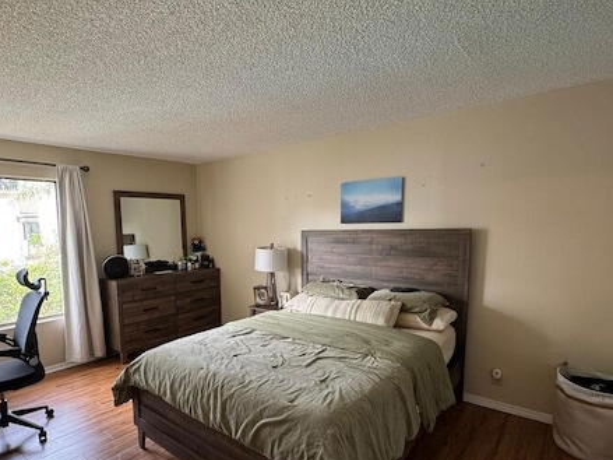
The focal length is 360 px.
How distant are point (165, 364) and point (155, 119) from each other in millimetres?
1938

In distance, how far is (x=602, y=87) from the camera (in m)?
2.73

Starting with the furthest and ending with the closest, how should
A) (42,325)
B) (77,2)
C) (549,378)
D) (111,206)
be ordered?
1. (111,206)
2. (42,325)
3. (549,378)
4. (77,2)

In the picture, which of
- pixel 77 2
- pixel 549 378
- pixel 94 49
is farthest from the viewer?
pixel 549 378

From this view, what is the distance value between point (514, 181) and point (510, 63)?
3.09ft

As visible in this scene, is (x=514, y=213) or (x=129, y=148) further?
(x=129, y=148)

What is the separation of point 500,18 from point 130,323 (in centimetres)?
385

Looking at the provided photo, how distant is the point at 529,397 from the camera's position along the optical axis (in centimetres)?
289

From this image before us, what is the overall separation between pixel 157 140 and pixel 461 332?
3.28 m

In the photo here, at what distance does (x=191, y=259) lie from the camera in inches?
187

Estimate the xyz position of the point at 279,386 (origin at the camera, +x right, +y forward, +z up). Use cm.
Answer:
(-14, 177, -80)

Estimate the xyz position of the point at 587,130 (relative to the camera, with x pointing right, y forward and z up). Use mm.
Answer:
(1804, 2771, 620)

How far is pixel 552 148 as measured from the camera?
113 inches

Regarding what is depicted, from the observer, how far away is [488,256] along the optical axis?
3070 mm

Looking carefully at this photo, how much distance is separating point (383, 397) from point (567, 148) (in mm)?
2180

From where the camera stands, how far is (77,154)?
12.2ft

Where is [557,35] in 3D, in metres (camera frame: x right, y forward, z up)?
(1.17, 2.05, 0.91)

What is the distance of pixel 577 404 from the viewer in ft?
7.78

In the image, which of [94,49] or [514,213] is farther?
[514,213]

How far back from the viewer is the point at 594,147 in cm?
275

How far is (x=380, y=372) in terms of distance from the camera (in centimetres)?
197

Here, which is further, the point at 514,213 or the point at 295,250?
the point at 295,250

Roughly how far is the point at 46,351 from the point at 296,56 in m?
3.70
